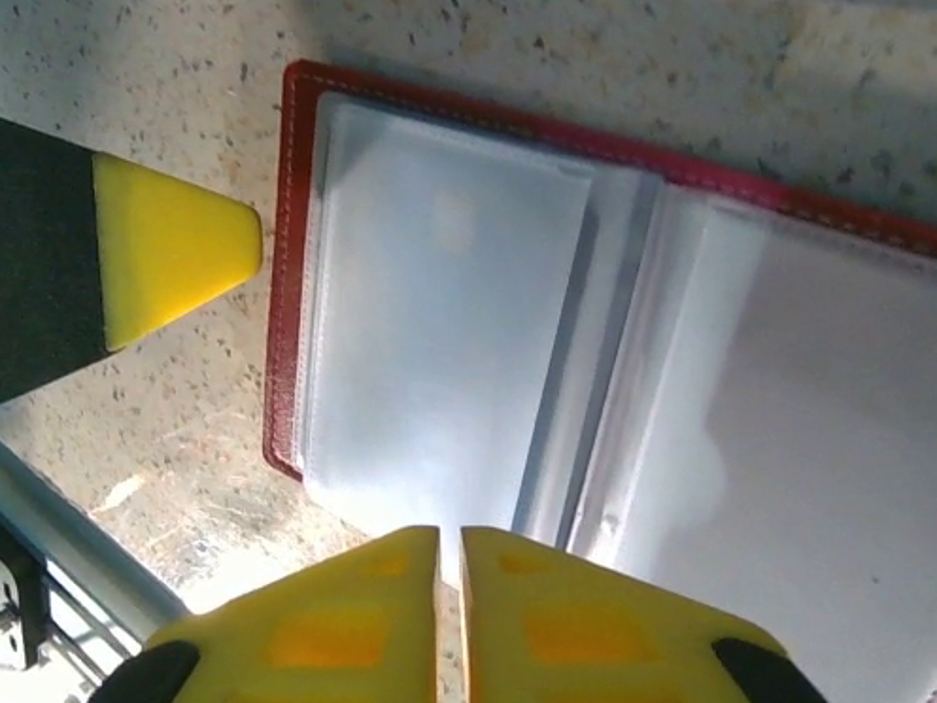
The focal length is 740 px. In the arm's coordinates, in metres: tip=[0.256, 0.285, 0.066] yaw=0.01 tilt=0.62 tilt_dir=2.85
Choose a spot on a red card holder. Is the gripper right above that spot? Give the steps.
Red card holder: pixel (289, 263)
Where the gripper would land: (601, 422)
Gap right in the image ≈ -0.077 m
Gap up in the image ≈ 0.018 m
Image right, in the arm's axes = (cos(yaw), sin(yaw)) = (cos(0.01), sin(0.01)) = (1.000, 0.010)
Image up, in the arm's axes = (-sin(yaw), cos(yaw)) = (-0.010, 1.000)
Move = gap right × image right + gap up × image up = -0.077 × (1.000, 0.010) + 0.018 × (-0.010, 1.000) = (-0.077, 0.017) m
New position = tip + move = (0.256, 0.285) + (-0.077, 0.017) = (0.179, 0.302) m
Distance to move = √((-0.077)² + 0.017²) = 0.079 m
Lined up (within 0.02 m)? 0.079 ≥ 0.02, so no
